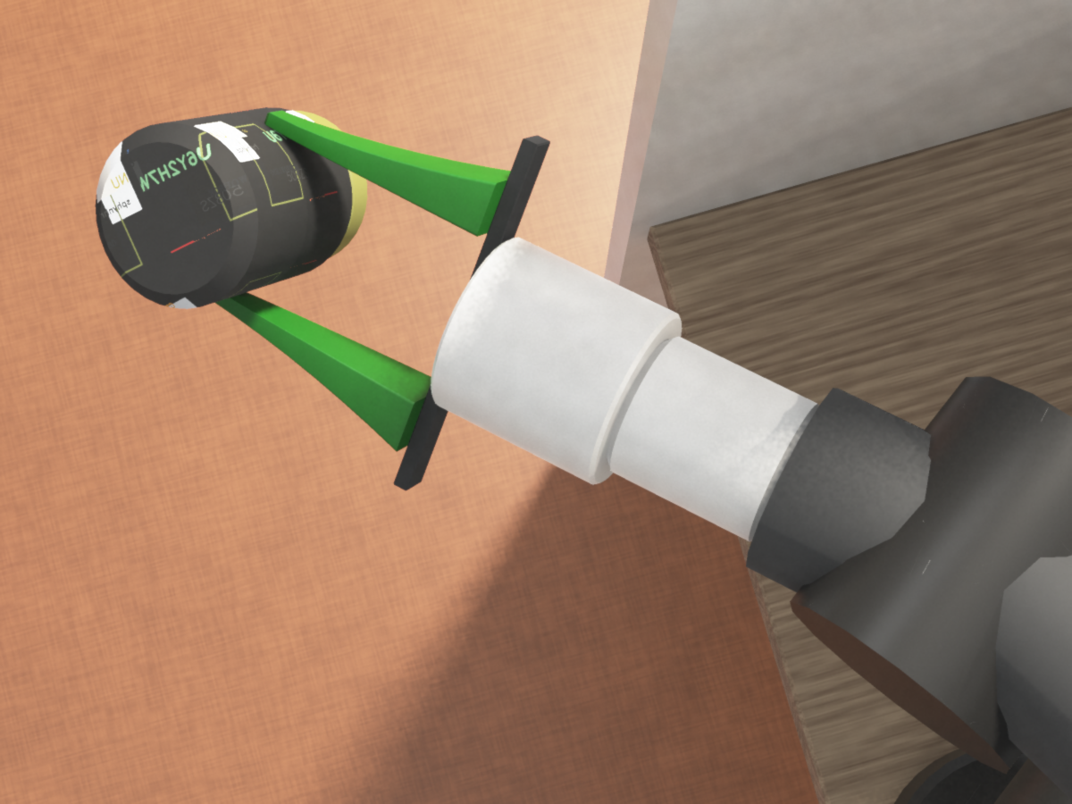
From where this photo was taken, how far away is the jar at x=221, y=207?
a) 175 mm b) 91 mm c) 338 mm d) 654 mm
d
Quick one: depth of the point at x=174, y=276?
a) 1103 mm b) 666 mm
b
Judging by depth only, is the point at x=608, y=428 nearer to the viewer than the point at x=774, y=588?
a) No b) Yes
b
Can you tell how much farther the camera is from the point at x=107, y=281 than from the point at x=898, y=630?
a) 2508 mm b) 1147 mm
b
